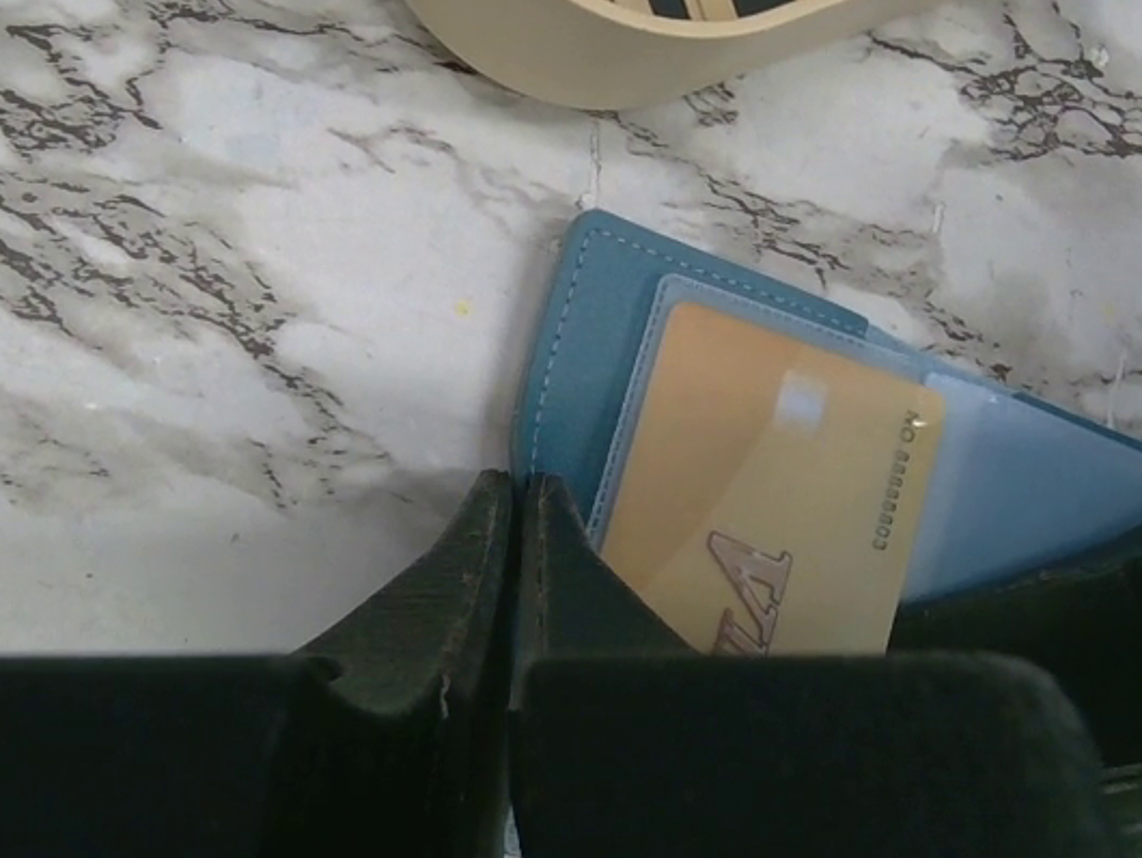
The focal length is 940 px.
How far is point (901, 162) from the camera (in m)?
0.185
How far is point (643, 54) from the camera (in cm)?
12.8
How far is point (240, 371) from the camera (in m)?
0.143
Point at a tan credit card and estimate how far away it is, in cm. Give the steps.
Position in the image: (774, 479)
Edges: (628, 456), (914, 539)
Size in the image = sqrt((914 - 628)^2 + (539 - 456)^2) = 298 px
Real size: about 5.3 cm
Depth = focal length * real size / size in the image = 940 * 5.3 / 298 = 16.7 cm
